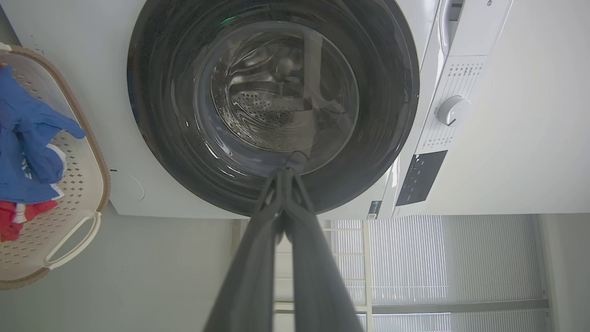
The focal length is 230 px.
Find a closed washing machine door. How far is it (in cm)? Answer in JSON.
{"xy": [162, 106], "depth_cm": 39.1}
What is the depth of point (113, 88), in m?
0.405
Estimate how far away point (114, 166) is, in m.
0.509
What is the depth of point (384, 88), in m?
0.377
